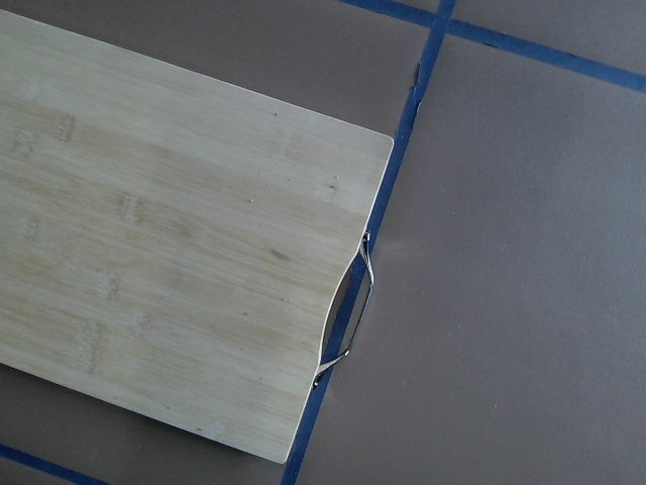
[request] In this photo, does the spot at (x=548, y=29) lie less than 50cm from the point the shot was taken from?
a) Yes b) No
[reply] a
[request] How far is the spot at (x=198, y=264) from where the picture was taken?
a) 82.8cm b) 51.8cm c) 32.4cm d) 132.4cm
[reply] c
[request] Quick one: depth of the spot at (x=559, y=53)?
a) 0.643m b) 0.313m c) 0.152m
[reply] b
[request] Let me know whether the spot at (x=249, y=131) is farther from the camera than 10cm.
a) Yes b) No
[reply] a
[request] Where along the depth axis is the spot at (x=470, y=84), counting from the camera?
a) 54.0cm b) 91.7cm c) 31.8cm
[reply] c
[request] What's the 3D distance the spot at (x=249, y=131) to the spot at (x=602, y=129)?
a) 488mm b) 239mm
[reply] b
